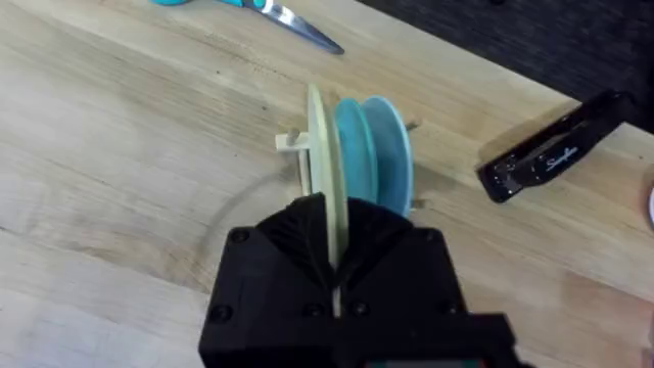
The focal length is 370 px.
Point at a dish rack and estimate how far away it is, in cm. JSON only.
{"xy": [291, 141], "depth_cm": 33.6}
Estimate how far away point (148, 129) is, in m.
0.34
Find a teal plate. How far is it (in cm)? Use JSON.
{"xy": [357, 153], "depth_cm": 26.6}
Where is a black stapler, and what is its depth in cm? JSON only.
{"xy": [552, 159], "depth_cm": 32.9}
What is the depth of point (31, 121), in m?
0.32
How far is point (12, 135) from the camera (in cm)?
31.8
